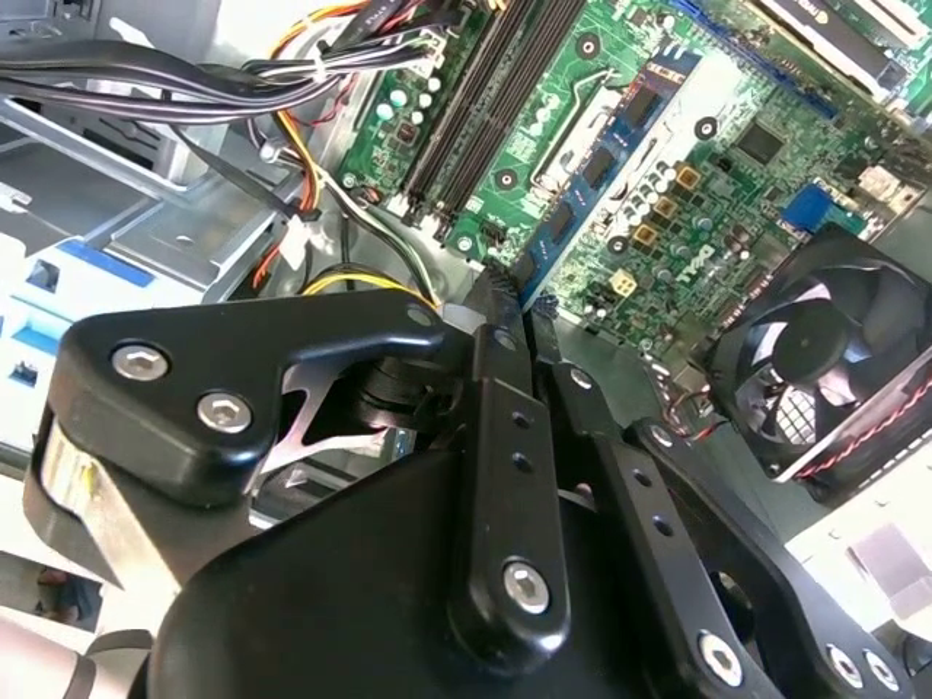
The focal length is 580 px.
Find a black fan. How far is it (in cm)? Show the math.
Pixel: (830, 351)
Opposite edges: (732, 418), (899, 266)
Size in pixels = √((899 − 732)² + (418 − 266)²) = 226 px
Real size ≈ 9.2 cm
Distance from the camera = focal length × real size / size in pixels = 580 × 9.2 / 226 = 23.6 cm
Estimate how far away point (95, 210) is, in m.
0.193
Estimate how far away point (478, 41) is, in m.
0.270
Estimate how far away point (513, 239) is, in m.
0.329
